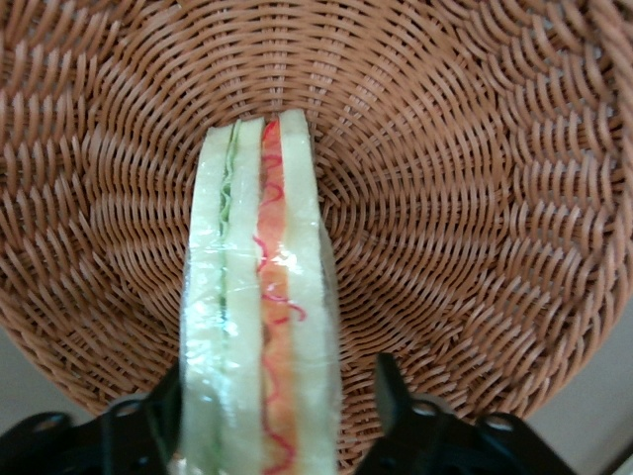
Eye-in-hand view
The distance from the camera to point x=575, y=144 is 155 millimeters.
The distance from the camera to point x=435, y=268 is 207 millimeters.
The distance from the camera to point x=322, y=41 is 172 millimeters.
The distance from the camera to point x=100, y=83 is 182 millimeters.
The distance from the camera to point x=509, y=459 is 89 millimeters.
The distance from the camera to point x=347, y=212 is 202 millimeters.
